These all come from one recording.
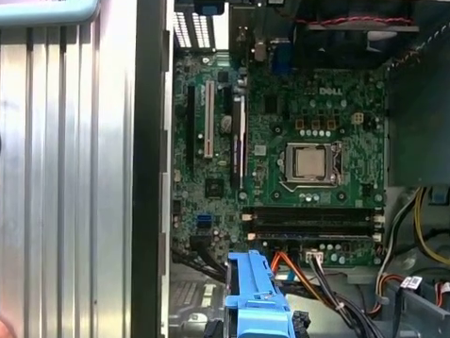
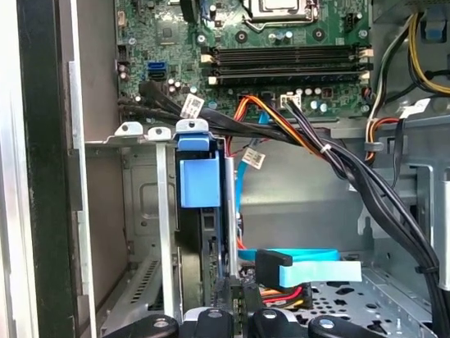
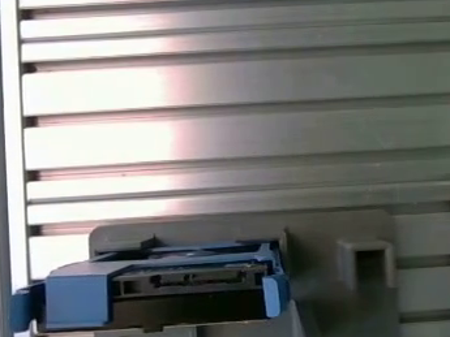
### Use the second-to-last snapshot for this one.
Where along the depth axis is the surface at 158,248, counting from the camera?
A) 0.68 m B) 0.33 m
B) 0.33 m

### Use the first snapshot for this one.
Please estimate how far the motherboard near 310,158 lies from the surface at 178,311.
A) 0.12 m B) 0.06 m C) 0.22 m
C) 0.22 m

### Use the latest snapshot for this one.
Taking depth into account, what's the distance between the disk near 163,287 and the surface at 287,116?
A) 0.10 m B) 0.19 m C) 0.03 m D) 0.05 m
B) 0.19 m

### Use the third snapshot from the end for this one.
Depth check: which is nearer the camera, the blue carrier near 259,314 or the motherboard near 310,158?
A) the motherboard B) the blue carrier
B) the blue carrier

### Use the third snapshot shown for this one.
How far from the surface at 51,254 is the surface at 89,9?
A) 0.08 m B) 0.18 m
B) 0.18 m

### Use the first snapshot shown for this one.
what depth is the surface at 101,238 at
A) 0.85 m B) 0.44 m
B) 0.44 m

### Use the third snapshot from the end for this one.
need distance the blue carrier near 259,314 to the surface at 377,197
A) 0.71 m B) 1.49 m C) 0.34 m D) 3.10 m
C) 0.34 m

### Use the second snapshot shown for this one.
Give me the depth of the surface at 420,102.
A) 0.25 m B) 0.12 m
A) 0.25 m

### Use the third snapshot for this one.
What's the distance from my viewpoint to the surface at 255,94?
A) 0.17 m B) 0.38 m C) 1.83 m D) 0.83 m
B) 0.38 m

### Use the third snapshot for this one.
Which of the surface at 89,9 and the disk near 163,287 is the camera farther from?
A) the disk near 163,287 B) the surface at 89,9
B) the surface at 89,9

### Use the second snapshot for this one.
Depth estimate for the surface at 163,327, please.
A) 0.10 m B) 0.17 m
A) 0.10 m

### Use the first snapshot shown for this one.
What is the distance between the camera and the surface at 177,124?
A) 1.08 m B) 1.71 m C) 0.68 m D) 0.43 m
D) 0.43 m

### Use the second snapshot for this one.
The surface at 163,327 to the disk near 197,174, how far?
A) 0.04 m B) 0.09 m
B) 0.09 m

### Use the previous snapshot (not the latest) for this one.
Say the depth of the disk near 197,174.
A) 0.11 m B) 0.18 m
B) 0.18 m

